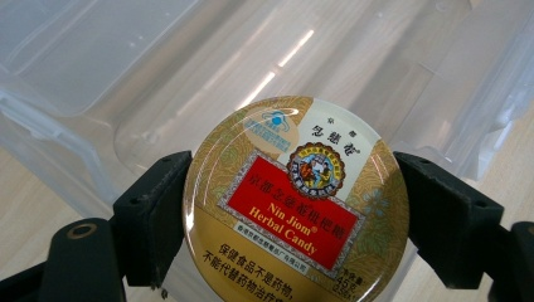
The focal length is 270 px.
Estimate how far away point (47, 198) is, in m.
0.196
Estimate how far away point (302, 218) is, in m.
0.078
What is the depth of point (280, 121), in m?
0.082
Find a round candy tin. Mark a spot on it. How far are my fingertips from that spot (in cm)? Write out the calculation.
Where the fingertips would meet: at (290, 169), depth: about 11.4 cm
Round candy tin: at (295, 198), depth: about 7.9 cm
Forward = object depth - fingertip depth = 7.9 - 11.4 = -3.5 cm
Right of the fingertips: about -0.1 cm
Down from the fingertips: about 0.6 cm
Total distance = sqrt(forward^2 + right^2 + down^2) = sqrt((-3.5)^2 + (-0.1)^2 + 0.6^2) = 3.6 cm
